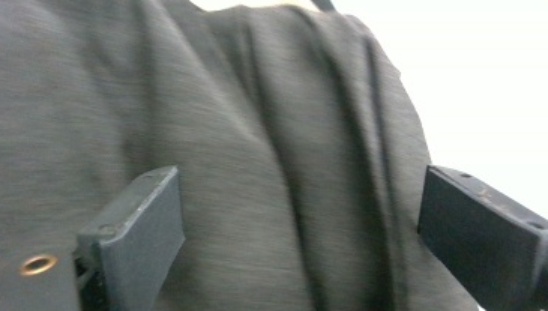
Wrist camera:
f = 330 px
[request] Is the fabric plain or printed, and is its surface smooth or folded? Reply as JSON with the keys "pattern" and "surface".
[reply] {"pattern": "plain", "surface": "folded"}
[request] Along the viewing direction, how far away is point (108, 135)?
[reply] Maybe 5.8 inches.
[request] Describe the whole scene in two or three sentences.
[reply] A piece of dark grey fabric fills most of the view, with soft folds running down it. Two dark gripper fingers reach in from the lower left and the right edge. The background at the upper right is bright and nearly white.
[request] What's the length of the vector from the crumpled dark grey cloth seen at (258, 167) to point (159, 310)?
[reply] They're about 2.8 inches apart.
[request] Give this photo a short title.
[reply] Dark grey fabric between gripper fingers
